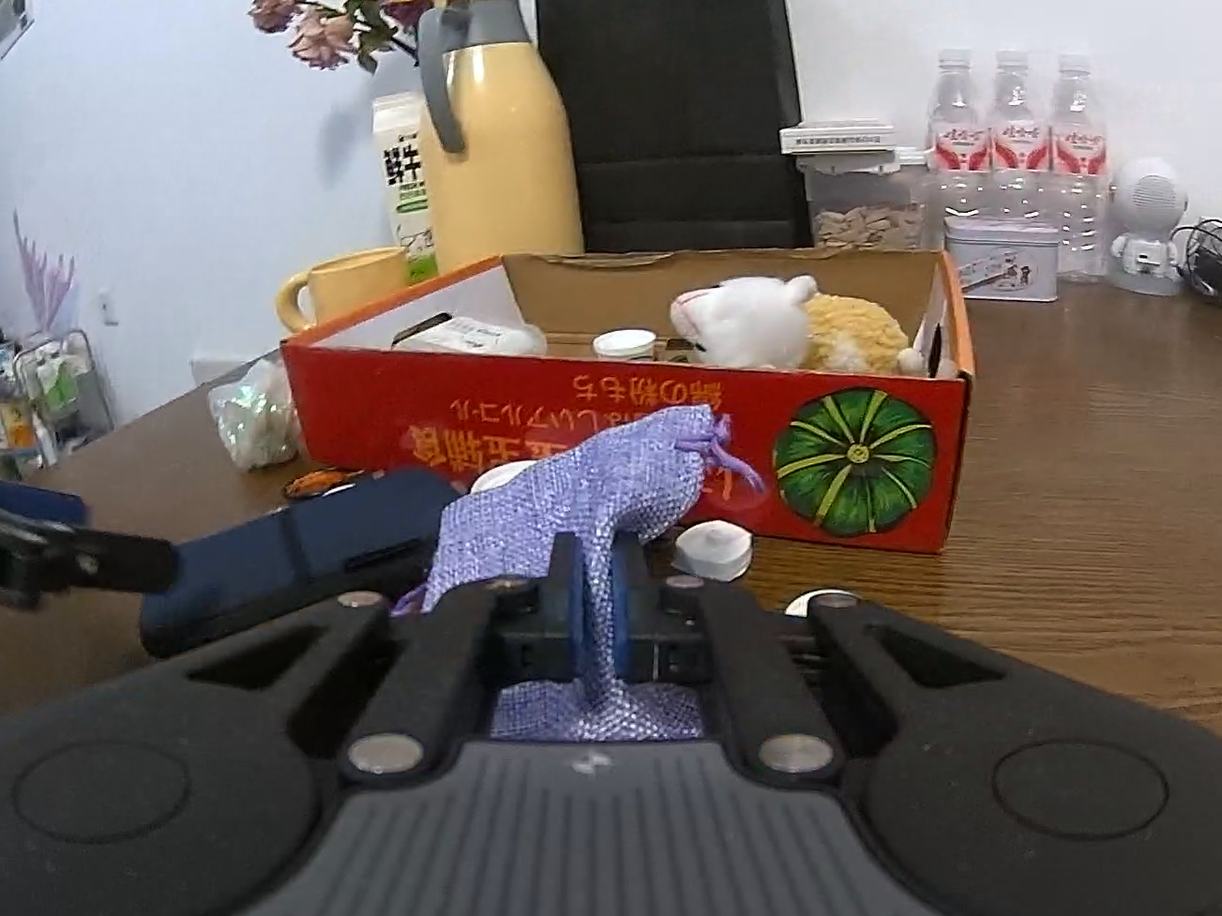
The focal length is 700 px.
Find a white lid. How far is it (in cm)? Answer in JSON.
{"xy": [965, 230], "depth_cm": 53.1}
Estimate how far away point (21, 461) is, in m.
1.547
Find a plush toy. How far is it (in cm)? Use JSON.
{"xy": [741, 322], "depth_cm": 29.8}
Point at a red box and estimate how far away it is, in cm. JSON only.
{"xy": [866, 454], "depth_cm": 23.1}
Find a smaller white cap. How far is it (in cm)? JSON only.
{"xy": [715, 548], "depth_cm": 24.8}
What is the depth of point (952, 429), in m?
0.214
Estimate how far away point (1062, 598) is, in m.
0.197
